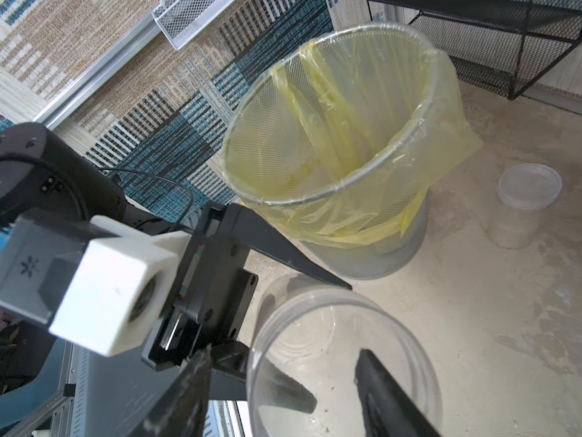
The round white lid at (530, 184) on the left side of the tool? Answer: no
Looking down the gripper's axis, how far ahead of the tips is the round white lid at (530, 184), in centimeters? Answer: 22.8
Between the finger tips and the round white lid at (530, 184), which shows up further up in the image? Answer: the round white lid at (530, 184)
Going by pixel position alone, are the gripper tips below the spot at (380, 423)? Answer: no
